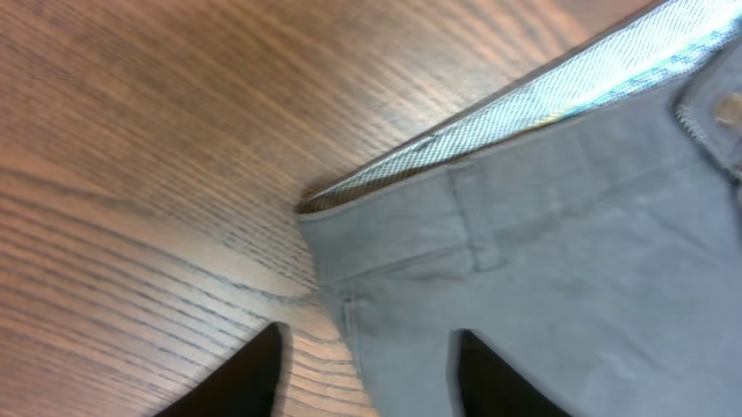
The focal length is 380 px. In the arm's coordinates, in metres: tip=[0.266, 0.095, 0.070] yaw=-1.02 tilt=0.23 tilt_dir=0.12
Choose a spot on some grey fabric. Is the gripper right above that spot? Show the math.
Grey fabric: pixel (554, 243)
Going straight down, the gripper lands at: (352, 240)
Gap right in the image ≈ 0.098 m
Gap up in the image ≈ -0.004 m
Image right, in the arm's axes = (cos(yaw), sin(yaw)) = (cos(-1.02), sin(-1.02)) = (0.523, -0.852)
Image up, in the arm's axes = (-sin(yaw), cos(yaw)) = (0.852, 0.523)
Move = gap right * image right + gap up * image up = 0.098 * (0.523, -0.852) + (-0.004) * (0.852, 0.523) = (0.048, -0.086) m
Target = tip + move = (0.266, 0.095) + (0.048, -0.086) = (0.314, 0.009) m
Length of the move = sqrt(0.048^2 + (-0.086)^2) = 0.098 m
Lined up (within 0.02 m)? 0.098 >= 0.02, so no
